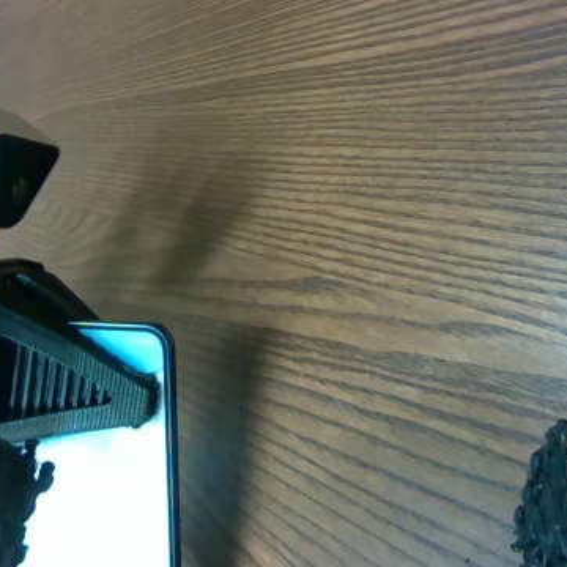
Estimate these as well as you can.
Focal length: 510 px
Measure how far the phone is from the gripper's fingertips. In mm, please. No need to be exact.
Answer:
147 mm.
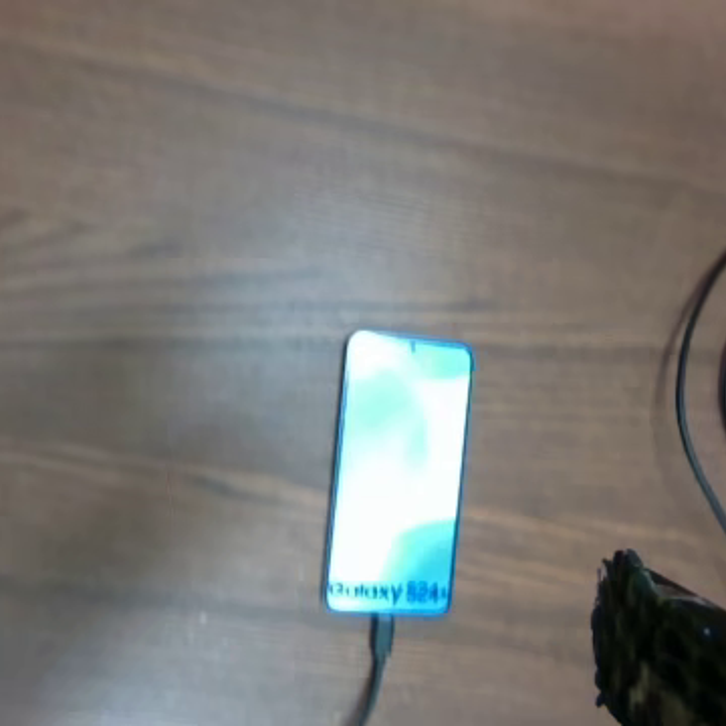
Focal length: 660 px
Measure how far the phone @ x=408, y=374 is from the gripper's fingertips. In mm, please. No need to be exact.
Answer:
288 mm.
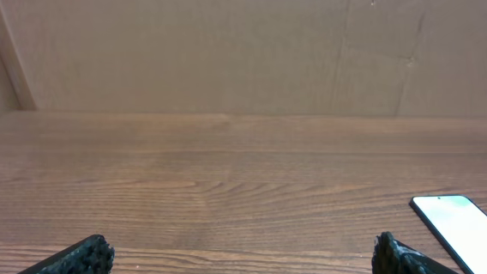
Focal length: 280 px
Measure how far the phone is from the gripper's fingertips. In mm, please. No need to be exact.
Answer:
327 mm.
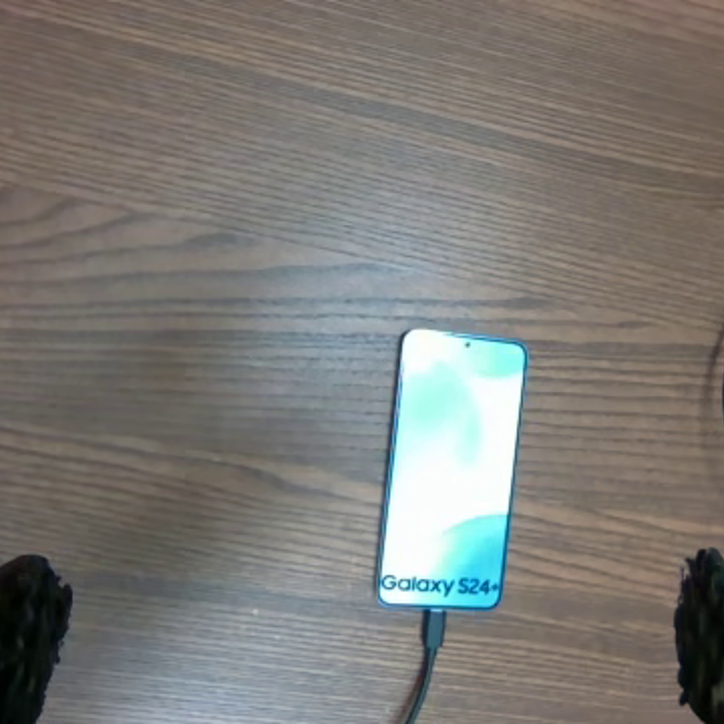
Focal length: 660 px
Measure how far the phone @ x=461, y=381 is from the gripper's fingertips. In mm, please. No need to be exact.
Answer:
286 mm.
